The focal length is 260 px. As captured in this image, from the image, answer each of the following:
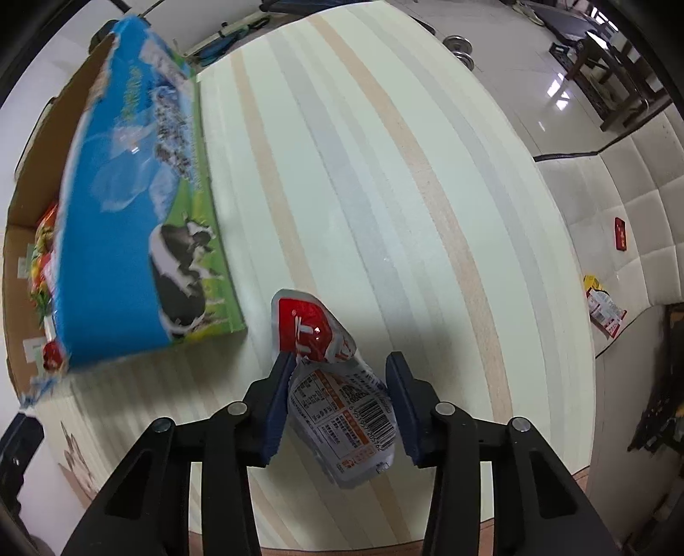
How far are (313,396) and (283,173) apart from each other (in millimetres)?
133

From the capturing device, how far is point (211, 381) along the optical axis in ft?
0.531

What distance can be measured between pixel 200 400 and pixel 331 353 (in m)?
0.124

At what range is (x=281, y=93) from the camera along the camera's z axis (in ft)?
0.526

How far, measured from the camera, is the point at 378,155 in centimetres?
14.7

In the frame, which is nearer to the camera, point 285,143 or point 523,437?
point 523,437

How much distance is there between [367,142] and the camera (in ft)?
0.487

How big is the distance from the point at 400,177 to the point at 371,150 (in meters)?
0.026

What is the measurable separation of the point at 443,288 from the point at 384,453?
0.091m

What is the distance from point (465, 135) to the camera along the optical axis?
138 mm

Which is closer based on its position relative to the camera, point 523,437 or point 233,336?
point 523,437

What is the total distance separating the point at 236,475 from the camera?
4.9 cm

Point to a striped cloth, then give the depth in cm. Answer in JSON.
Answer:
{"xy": [385, 171], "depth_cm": 14.6}

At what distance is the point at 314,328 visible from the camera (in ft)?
0.370

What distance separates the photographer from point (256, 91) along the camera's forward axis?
0.165 m

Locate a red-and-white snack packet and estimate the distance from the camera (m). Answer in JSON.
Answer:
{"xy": [338, 385], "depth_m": 0.108}

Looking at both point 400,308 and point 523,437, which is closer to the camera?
point 523,437

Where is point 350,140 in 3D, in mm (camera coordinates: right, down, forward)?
(8, -95, 150)

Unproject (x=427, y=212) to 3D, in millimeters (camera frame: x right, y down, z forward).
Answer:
(51, -44, 141)
